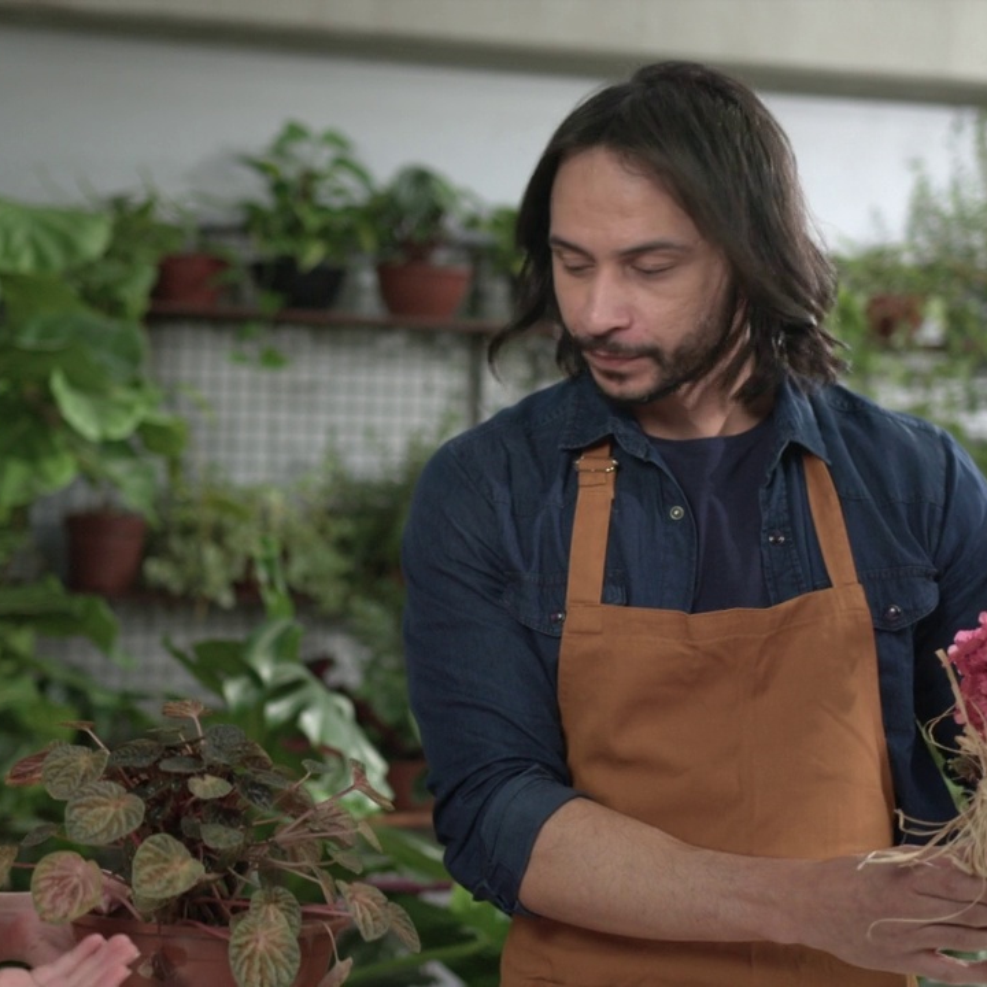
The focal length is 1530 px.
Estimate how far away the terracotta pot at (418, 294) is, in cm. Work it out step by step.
Endpoints: (378, 283), (471, 283)
Real span ~ 24.5 cm
Span in pixels = 471 - 378 = 93 px
Depth = focal length * real span / span in pixels = 1530 * 24.5 / 93 = 403.1 cm
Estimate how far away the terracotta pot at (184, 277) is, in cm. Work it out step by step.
Endpoints: (153, 287), (222, 287)
Real span ~ 17.8 cm
Span in pixels = 222 - 153 = 69 px
Depth = focal length * real span / span in pixels = 1530 * 17.8 / 69 = 394.7 cm
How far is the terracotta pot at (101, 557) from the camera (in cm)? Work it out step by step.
Endpoints: (105, 508), (105, 596)
Real span ~ 22.2 cm
Span in pixels = 596 - 508 = 88 px
Depth = focal length * real span / span in pixels = 1530 * 22.2 / 88 = 386.0 cm
